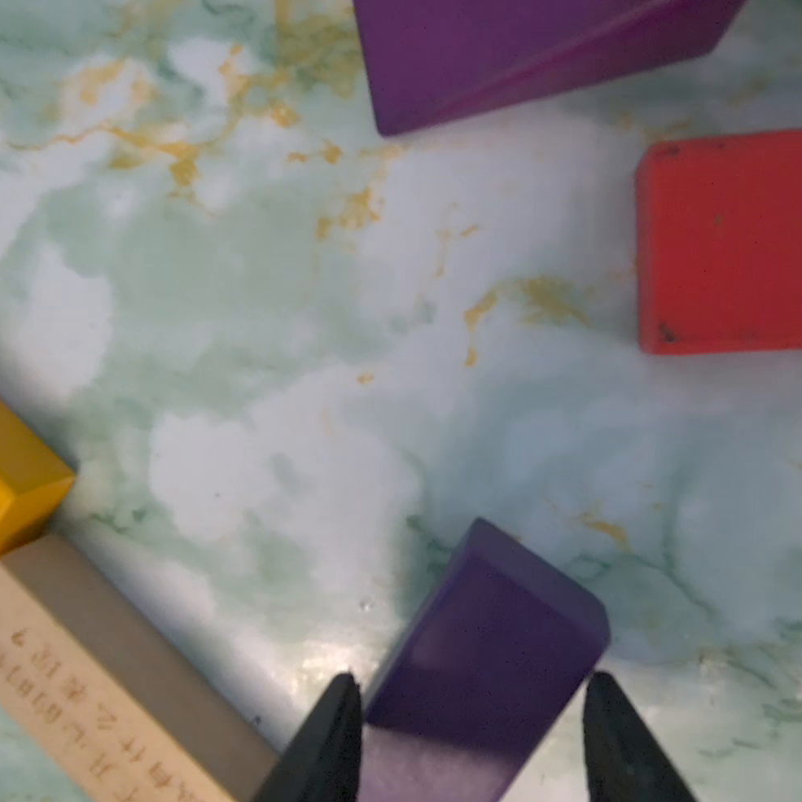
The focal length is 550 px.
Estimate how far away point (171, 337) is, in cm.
11.3
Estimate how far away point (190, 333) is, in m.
0.112
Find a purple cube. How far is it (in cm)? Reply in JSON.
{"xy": [500, 650], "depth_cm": 9.0}
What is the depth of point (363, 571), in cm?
11.4
